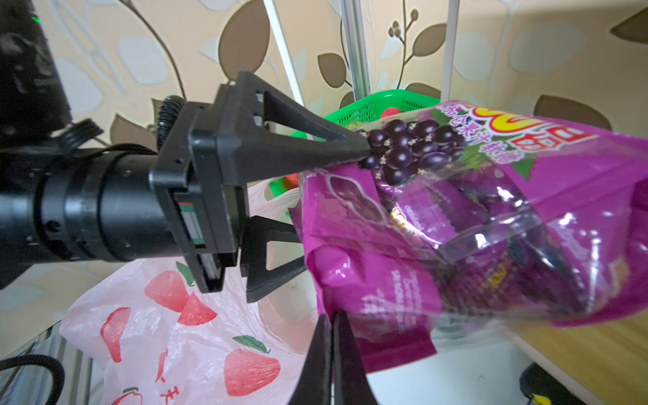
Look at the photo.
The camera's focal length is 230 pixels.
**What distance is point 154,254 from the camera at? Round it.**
0.12 metres

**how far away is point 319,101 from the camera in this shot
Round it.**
0.58 metres

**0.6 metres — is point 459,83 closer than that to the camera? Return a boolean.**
True

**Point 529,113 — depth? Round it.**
0.38 metres

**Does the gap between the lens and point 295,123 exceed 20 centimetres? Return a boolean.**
False

